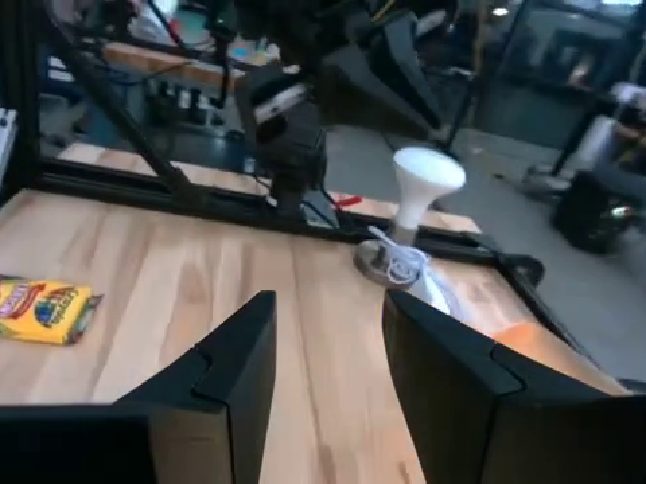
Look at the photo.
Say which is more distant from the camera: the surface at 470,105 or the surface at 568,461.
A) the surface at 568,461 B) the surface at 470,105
B
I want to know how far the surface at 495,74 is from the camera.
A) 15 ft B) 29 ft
A
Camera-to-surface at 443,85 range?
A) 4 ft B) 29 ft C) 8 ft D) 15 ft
D
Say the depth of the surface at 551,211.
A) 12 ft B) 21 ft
A
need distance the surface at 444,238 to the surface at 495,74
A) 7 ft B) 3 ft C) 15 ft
C
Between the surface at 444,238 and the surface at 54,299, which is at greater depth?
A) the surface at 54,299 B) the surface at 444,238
B
